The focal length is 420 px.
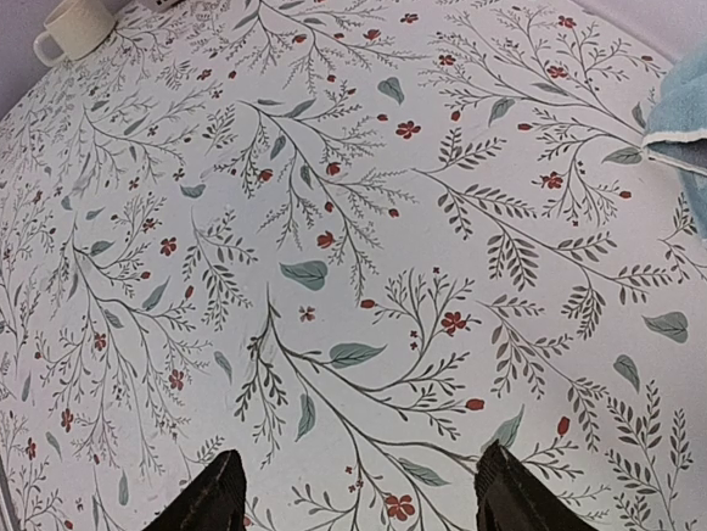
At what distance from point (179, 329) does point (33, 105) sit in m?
0.559

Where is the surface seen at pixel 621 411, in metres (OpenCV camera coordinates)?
(0.144, 0.079, 0.182)

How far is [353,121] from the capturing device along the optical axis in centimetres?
30.0

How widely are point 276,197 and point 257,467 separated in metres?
0.180

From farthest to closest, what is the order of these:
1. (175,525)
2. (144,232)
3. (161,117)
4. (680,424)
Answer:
(161,117)
(144,232)
(680,424)
(175,525)

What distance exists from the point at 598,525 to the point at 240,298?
0.254 m

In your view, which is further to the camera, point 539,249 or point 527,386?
point 539,249

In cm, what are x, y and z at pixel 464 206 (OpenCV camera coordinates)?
(6.9, -3.7, 25.1)

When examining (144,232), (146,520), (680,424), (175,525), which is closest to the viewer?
(175,525)

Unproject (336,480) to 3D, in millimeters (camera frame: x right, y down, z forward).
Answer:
(-9, 118, 208)

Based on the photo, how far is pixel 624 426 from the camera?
0.586 feet

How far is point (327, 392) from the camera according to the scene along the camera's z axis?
0.228 m

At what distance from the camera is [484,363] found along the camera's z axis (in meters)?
0.213

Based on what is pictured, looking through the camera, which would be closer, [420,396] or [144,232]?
[420,396]

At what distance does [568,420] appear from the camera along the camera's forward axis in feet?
0.620

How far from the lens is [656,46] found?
264mm

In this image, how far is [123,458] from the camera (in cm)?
24.1

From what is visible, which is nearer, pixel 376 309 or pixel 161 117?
pixel 376 309

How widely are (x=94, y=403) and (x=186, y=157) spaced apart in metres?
0.218

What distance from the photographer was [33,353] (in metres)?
0.299

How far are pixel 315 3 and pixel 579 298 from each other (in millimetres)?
385

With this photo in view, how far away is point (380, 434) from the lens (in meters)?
0.212

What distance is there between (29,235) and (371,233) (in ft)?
1.269
